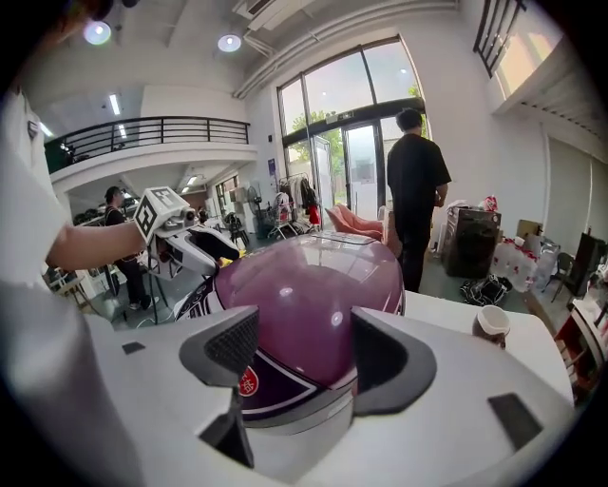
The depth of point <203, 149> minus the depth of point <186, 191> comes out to -2.5 m.
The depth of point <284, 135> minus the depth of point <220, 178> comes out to -2.1 m.
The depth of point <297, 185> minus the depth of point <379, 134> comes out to 1.0 m.
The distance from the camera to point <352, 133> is 2.6 m.
